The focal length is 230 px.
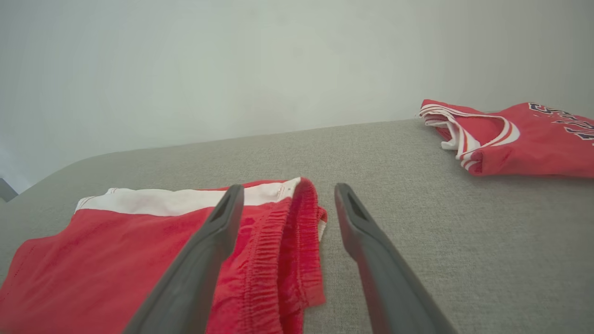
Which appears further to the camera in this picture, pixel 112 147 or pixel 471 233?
pixel 112 147

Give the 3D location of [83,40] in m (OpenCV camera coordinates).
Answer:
(-0.549, -0.369, 0.548)

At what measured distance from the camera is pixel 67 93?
2.063 ft

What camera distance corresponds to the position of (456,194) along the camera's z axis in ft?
0.730

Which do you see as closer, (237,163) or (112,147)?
(237,163)

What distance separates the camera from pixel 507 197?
210 millimetres

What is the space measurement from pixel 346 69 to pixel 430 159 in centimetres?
34.1

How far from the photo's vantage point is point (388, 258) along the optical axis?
70 mm

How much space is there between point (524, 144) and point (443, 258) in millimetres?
150

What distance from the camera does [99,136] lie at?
0.700 m

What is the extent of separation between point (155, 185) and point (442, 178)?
371 mm

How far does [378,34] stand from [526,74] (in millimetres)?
339

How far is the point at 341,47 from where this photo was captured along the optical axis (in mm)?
498

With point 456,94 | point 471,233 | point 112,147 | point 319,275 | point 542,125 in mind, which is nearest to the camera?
point 319,275

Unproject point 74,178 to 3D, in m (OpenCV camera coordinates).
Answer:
(-0.413, -0.011, 0.404)

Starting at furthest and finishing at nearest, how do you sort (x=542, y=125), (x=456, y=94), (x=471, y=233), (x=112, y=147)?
(x=112, y=147) → (x=456, y=94) → (x=542, y=125) → (x=471, y=233)

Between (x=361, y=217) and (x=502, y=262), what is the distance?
0.502 feet

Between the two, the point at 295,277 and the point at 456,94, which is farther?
the point at 456,94

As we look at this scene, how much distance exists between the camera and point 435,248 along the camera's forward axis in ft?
0.592

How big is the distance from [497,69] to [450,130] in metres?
0.361

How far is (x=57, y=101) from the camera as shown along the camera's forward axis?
0.644 m

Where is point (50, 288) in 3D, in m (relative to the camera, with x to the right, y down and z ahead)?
(-0.223, 0.094, 0.191)

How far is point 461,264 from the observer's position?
0.549 feet
